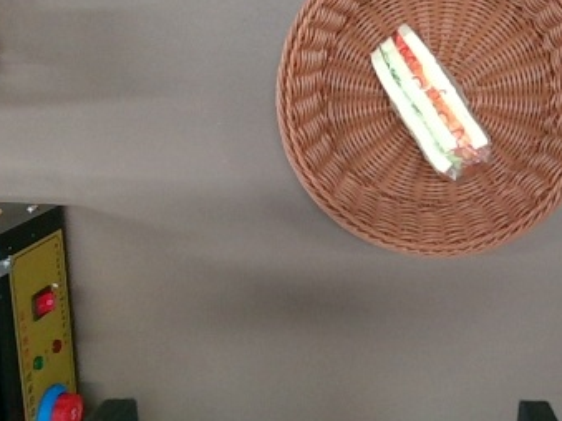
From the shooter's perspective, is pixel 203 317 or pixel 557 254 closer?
pixel 557 254

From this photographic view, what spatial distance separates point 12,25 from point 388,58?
0.373 metres

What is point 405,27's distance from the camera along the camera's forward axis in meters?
0.565

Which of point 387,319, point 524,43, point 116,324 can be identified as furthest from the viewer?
point 116,324

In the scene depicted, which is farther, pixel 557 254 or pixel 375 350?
pixel 375 350

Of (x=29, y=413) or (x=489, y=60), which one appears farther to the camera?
(x=29, y=413)

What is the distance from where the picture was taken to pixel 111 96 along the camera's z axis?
671 mm

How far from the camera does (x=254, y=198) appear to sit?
0.671m

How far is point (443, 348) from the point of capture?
2.217ft

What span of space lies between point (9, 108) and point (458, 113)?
1.489 ft

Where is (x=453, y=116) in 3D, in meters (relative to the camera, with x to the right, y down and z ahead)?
(0.140, -0.076, 0.508)

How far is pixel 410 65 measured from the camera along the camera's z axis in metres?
0.545

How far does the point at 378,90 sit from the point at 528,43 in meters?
0.146

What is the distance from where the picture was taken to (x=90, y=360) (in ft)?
2.460

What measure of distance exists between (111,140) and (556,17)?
446 mm

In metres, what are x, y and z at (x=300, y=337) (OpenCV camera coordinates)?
(0.023, 0.137, 0.701)

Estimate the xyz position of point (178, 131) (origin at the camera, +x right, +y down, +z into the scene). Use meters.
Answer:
(-0.100, -0.079, 0.668)

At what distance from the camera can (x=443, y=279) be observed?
25.84 inches

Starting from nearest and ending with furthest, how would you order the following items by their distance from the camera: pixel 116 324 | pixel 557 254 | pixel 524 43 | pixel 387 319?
pixel 524 43 → pixel 557 254 → pixel 387 319 → pixel 116 324

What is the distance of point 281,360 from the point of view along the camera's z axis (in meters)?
0.712

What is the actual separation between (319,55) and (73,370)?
429 millimetres

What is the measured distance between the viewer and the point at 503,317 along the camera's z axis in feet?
2.149

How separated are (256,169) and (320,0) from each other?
0.185 m
